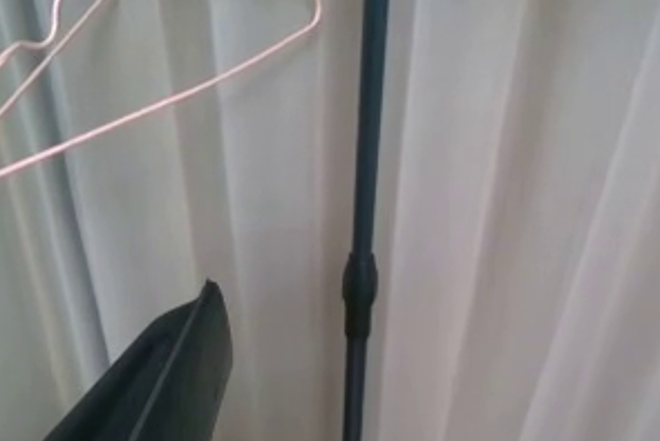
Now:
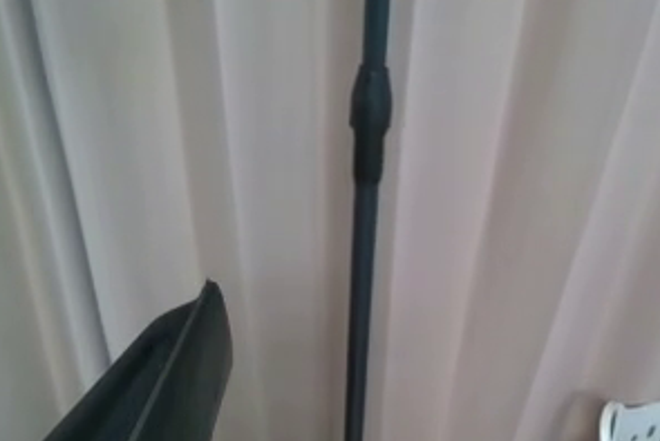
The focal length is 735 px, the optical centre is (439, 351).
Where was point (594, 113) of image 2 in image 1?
[558, 252]
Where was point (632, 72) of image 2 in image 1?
[589, 224]
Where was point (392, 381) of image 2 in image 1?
out of view
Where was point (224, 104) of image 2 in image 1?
[233, 246]
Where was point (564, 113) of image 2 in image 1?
[533, 250]
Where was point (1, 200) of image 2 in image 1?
[31, 309]
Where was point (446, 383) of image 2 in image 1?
out of view
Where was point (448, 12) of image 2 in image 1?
[428, 177]
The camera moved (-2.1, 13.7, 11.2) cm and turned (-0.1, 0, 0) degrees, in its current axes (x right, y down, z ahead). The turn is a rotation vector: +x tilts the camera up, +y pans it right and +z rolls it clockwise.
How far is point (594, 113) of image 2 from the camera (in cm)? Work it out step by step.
Match in image 1: (558, 252)
Lens distortion: small
Corrected for the turn = (558, 252) rotated by (0.1, 0, 0) degrees = (558, 251)
Disparity in y = 251 - 113 = 138 px
Pixels from centre = 251 - 351 = -100 px
Depth = (focal length * move down - pixels from centre * move ahead) / disparity = (735 * 13.7 - (-100) * 11.2) / 138 = (10069.5 - (-1120)) / 138 = 11189.5 / 138 = 81.1 cm
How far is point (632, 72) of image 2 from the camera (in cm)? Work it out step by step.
Match in image 1: (589, 224)
Lens distortion: small
Corrected for the turn = (589, 224) rotated by (0.1, 0, 0) degrees = (589, 223)
Disparity in y = 223 - 72 = 151 px
Pixels from centre = 223 - 351 = -128 px
Depth = (focal length * move down - pixels from centre * move ahead) / disparity = (735 * 13.7 - (-128) * 11.2) / 151 = (10069.5 - (-1433.6)) / 151 = 11503.1 / 151 = 76.2 cm
